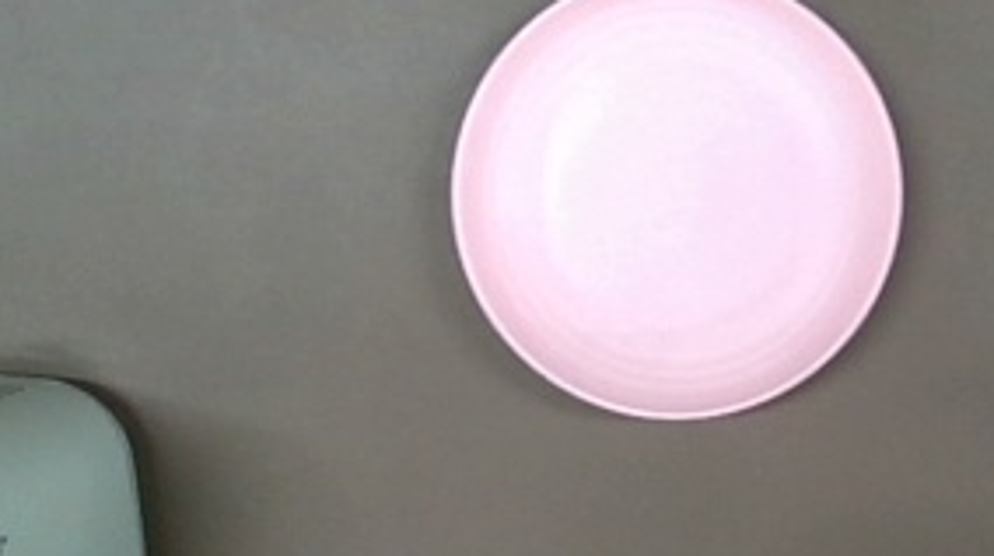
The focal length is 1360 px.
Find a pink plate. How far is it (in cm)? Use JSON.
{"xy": [680, 155], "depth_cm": 62.1}
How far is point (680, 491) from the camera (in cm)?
65.0
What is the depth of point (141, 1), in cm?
61.9
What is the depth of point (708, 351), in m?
0.629
